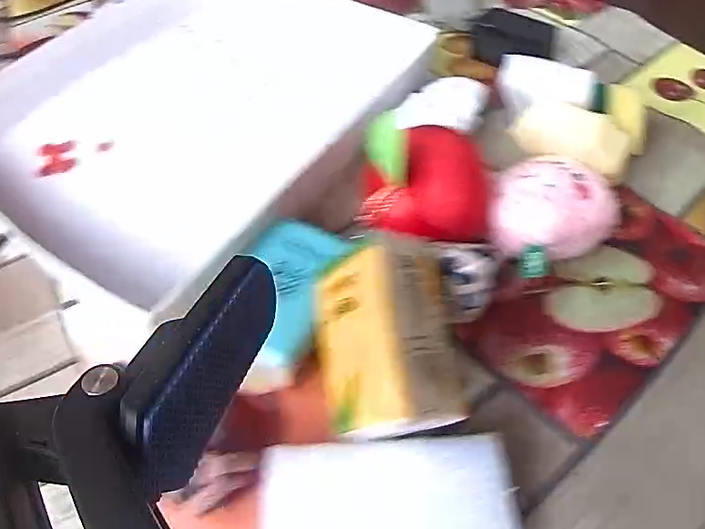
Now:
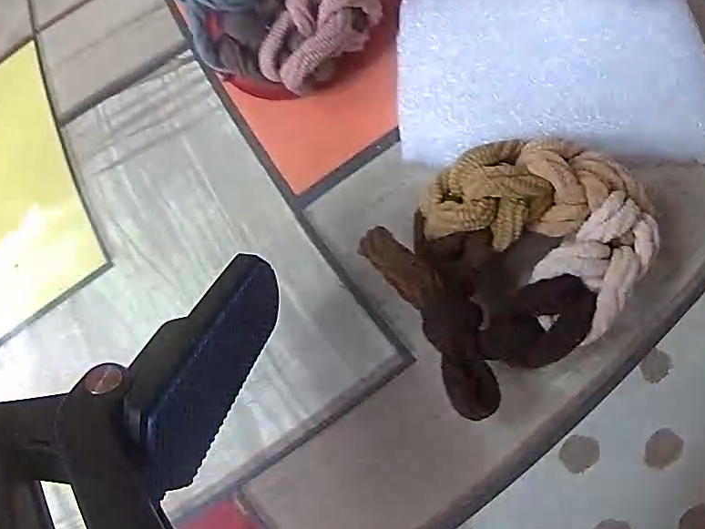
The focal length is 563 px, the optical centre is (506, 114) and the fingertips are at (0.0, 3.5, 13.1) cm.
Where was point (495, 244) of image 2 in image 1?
out of view
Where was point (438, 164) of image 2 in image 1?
out of view
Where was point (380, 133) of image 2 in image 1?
out of view
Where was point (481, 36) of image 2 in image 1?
[324, 493]
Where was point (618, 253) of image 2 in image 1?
out of view
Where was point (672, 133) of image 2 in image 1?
out of view
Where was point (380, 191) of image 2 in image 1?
out of view
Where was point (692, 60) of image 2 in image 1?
[492, 507]
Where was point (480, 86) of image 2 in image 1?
out of view
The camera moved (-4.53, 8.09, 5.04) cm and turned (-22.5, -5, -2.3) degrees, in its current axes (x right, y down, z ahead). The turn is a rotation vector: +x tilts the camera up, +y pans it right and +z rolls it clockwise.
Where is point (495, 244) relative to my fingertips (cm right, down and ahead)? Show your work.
Match in image 1: out of view, so can't triangulate
Depth by eye ≈ 12.2 cm
Right of the camera = (x - centre x) × depth / focal length = (495 - 506) × 12.2 / 563 = -0.2 cm
Down from the camera = (y - centre y) × depth / focal length = (244 - 114) × 12.2 / 563 = 2.8 cm
Offset = (right, down, depth) - fingertips = (-0.2, 2.8, 12.2) - (0.0, 3.5, 13.1) = (-0.2, -0.7, -0.9) cm
Between the fingers? yes
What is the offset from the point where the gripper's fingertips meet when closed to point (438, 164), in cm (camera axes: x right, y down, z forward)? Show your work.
Match in image 1: out of view, so can't triangulate
Depth by eye ≈ 13.9 cm
Right of the camera = (x - centre x) × depth / focal length = (438 - 506) × 13.9 / 563 = -1.7 cm
Down from the camera = (y - centre y) × depth / focal length = (164 - 114) × 13.9 / 563 = 1.2 cm
Offset = (right, down, depth) - fingertips = (-1.7, 1.2, 13.9) - (0.0, 3.5, 13.1) = (-1.7, -2.3, 0.8) cm
Between the fingers? no
